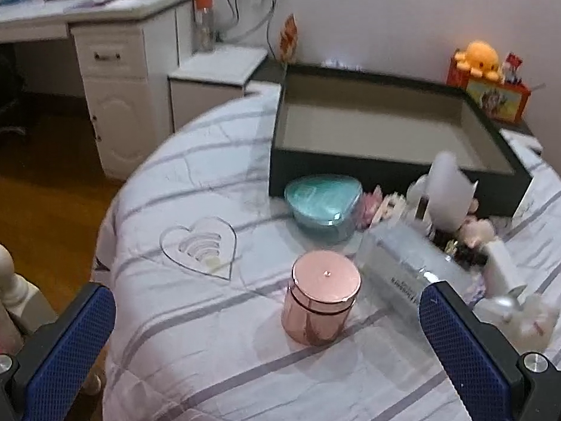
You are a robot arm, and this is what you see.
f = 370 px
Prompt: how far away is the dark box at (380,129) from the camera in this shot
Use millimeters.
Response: Approximately 475 mm

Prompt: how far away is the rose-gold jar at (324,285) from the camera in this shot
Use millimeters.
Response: Approximately 216 mm

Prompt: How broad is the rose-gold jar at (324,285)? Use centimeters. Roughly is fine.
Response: Approximately 4 cm

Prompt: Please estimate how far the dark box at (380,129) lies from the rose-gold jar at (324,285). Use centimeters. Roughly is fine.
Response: Approximately 31 cm

